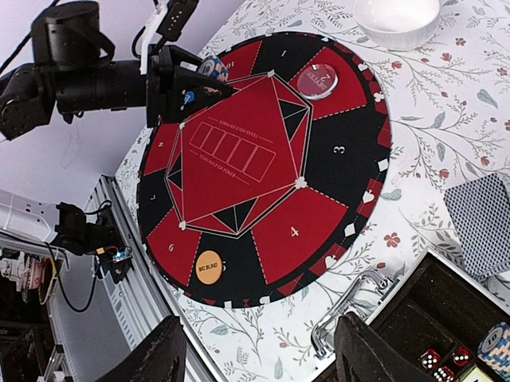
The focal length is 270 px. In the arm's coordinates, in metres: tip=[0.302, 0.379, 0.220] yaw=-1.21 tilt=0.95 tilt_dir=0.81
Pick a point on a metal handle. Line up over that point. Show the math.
Metal handle: pixel (383, 282)
Where the gripper would land: (362, 299)
Gap right in the picture ≈ 0.027 m
Gap up in the picture ≈ 0.014 m
Picture right, in the arm's axes = (cos(yaw), sin(yaw)) = (cos(-1.21), sin(-1.21)) = (0.353, -0.936)
Picture up, in the arm's axes = (-sin(yaw), cos(yaw)) = (0.936, 0.353)
Move = gap right × picture right + gap up × picture up = 0.027 × (0.353, -0.936) + 0.014 × (0.936, 0.353) = (0.023, -0.020) m
New position = tip + move = (0.302, 0.379) + (0.023, -0.020) = (0.325, 0.359) m
Distance to move = √(0.023² + (-0.020)²) = 0.030 m
Lined up before the move (within 0.02 m)? 0.030 ≥ 0.02, so no
